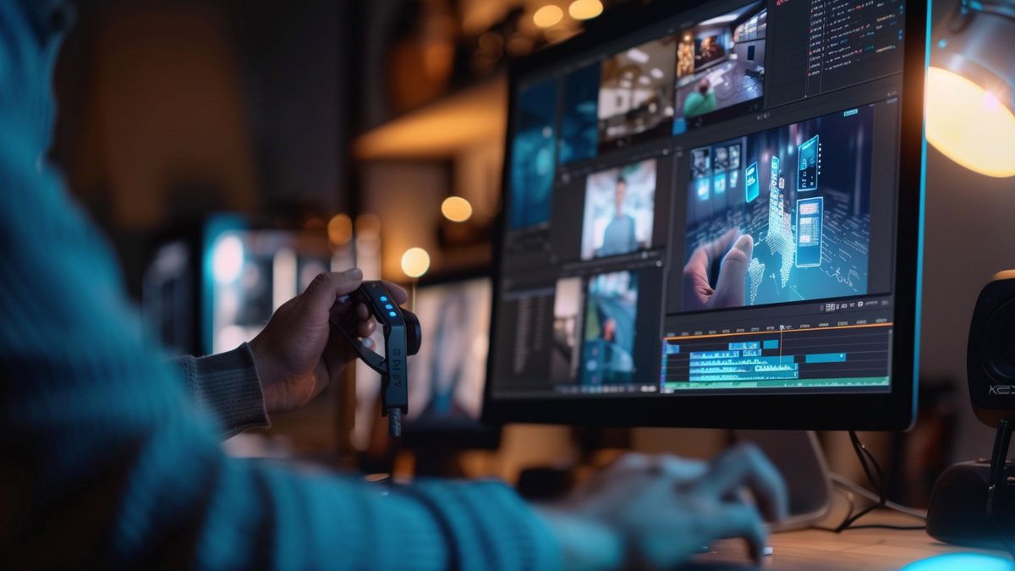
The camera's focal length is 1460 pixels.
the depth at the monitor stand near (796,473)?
68.7 in

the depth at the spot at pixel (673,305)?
64.3 in

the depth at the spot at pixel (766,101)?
61.5 in

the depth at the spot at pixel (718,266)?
62.1 in

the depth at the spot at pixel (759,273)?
60.4 in

